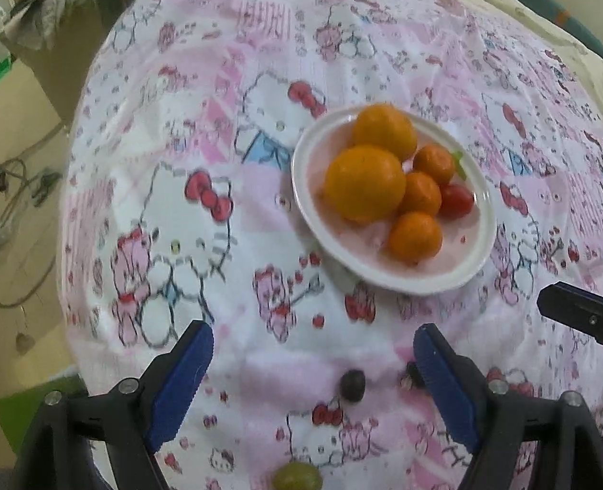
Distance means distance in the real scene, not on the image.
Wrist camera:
The distance separating point (262, 407) and point (309, 138) is roughly 21.8 centimetres.
The estimated depth of point (525, 390) from the camera is 17.7 centimetres.
Point (204, 485) has a depth from the camera of 13.8 centimetres.
Relative to the camera, point (412, 185) sits at a depth of 23.1 centimetres.
For point (67, 212) versus point (262, 407), the deeper object is point (67, 212).
